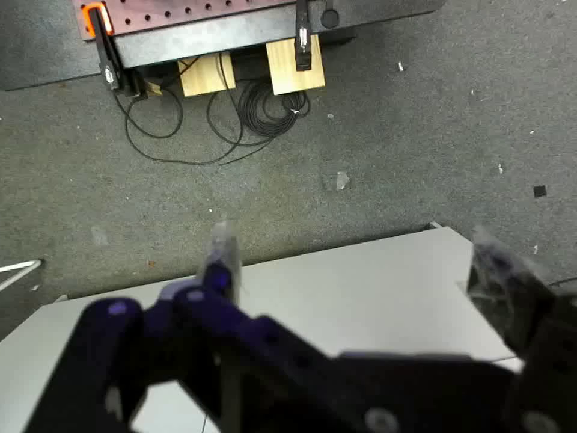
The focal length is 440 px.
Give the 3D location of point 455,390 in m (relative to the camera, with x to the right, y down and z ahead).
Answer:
(0.033, 0.034, 0.089)

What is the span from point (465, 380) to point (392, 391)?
21 mm

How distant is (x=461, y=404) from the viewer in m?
0.085

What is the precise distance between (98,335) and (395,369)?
6.5 cm

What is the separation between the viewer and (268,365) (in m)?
0.083

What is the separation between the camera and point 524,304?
5.20 inches

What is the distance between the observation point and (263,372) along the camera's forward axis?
84 millimetres

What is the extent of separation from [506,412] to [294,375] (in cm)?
3.6

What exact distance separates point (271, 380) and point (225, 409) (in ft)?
0.082

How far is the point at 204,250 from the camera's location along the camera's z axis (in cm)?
139.1

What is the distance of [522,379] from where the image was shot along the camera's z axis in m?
0.082

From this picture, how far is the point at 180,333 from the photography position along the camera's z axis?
109 mm

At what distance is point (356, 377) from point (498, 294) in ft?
0.276

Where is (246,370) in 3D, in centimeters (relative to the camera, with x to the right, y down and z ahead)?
(-0.9, 3.2, 9.0)

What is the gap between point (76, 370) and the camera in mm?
84

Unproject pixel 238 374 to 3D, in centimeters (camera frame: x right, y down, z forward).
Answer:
(-1.1, 3.4, 9.4)

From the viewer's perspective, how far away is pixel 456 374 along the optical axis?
94 mm

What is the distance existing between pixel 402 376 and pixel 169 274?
1.383m
